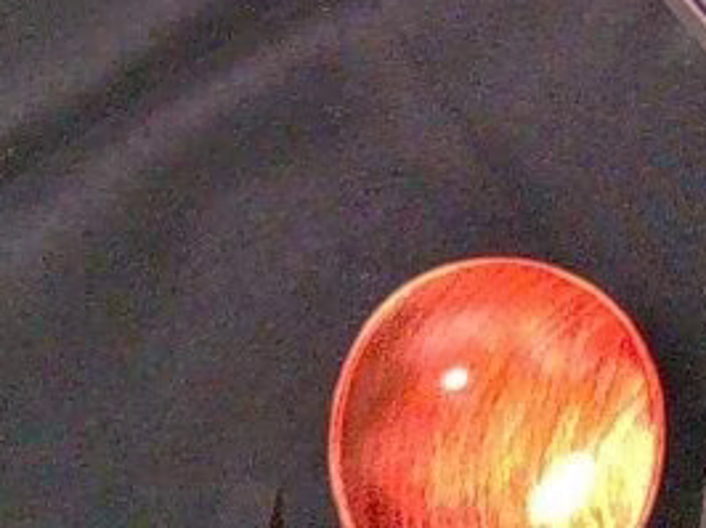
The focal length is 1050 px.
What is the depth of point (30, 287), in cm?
22.8
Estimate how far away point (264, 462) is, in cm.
21.3
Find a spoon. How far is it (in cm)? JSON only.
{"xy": [497, 417], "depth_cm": 19.9}
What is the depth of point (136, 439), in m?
0.22
